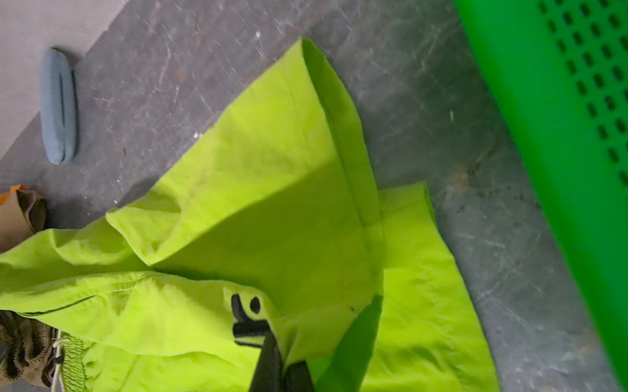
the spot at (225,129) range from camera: 22.1 cm
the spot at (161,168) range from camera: 27.7 cm
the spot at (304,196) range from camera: 19.4 cm
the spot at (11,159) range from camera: 44.8 cm
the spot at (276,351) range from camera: 8.2 cm
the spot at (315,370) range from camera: 9.3 cm
